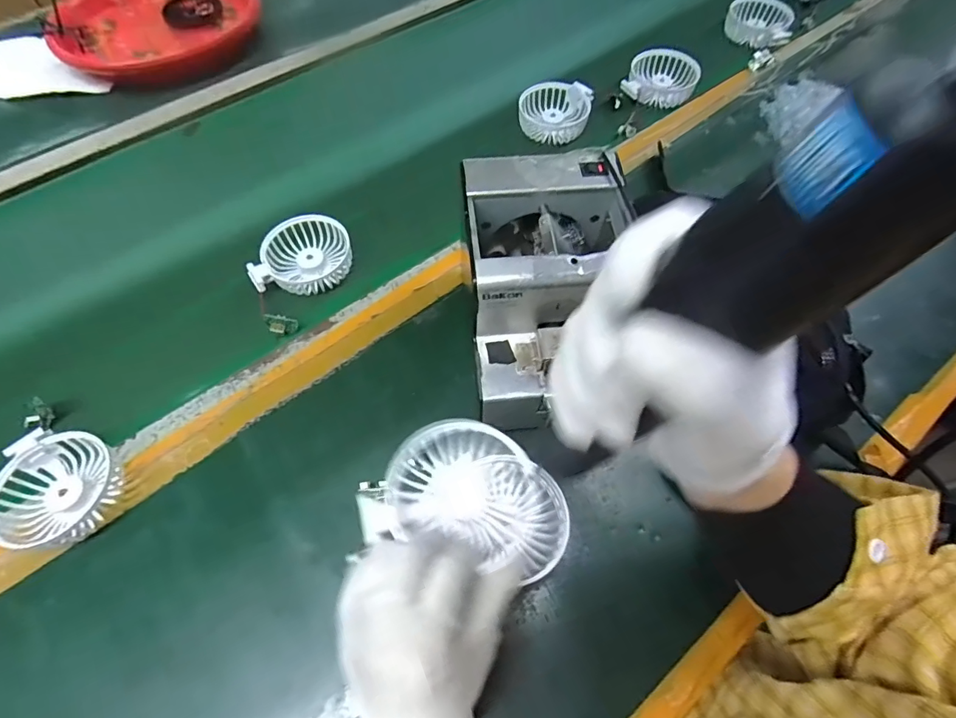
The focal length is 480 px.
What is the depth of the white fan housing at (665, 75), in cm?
61.4
